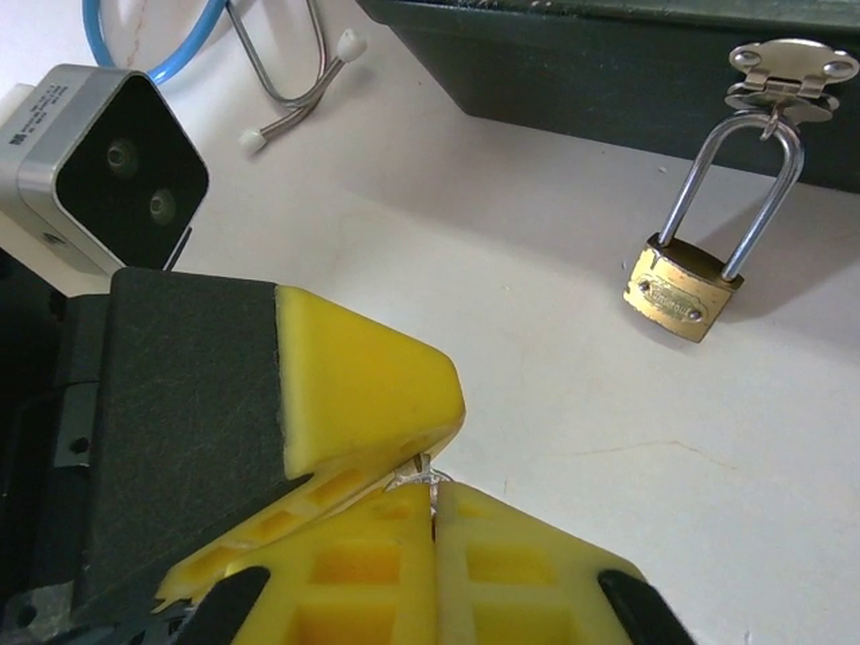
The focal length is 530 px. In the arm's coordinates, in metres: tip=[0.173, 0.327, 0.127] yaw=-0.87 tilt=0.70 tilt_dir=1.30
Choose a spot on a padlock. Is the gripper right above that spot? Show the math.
Padlock: pixel (679, 288)
Spot straight below the gripper: (562, 441)
Error right in the image ≈ 0.041 m
Error up in the image ≈ 0.052 m
Image right, in the arm's axes = (cos(yaw), sin(yaw)) = (cos(-0.87), sin(-0.87)) = (0.645, -0.764)
Image up, in the arm's axes = (-sin(yaw), cos(yaw)) = (0.764, 0.645)
Move = error right × image right + error up × image up = 0.041 × (0.645, -0.764) + 0.052 × (0.764, 0.645) = (0.066, 0.002) m
Target = tip + move = (0.173, 0.327) + (0.066, 0.002) = (0.239, 0.329) m
Length of the move = √(0.066² + 0.002²) = 0.066 m
Lined up (within 0.02 m)? 0.066 ≥ 0.02, so no
